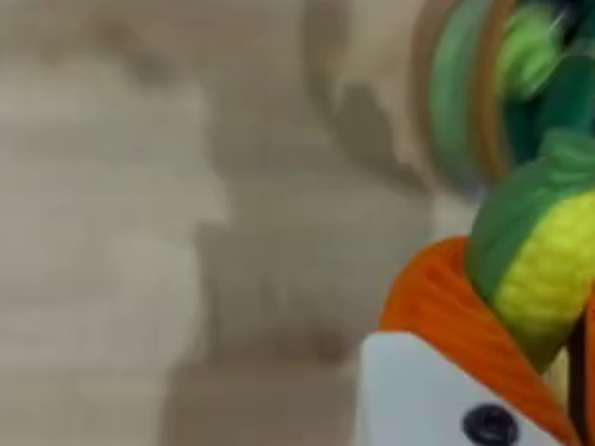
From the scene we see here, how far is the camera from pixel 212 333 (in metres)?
0.341

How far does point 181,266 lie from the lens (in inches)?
13.27

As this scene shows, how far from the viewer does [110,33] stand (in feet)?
1.078

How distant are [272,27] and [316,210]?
0.089 meters

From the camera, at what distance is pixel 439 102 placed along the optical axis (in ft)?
1.118

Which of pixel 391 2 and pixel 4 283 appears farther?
pixel 391 2

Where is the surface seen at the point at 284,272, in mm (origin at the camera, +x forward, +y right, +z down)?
(347, -6, 24)

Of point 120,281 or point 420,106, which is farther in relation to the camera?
point 420,106

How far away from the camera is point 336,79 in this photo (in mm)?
351

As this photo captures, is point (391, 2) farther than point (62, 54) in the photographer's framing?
Yes

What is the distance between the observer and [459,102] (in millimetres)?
316

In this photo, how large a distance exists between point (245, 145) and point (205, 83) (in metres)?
0.034

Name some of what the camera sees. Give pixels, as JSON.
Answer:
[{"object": "vegetable", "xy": [551, 250]}]

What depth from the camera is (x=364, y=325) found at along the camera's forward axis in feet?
1.170

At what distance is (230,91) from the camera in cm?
34.0

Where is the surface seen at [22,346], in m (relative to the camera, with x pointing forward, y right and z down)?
(0.323, -0.124, 0.057)

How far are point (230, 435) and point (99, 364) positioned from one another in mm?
72

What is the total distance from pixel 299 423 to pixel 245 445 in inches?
1.13
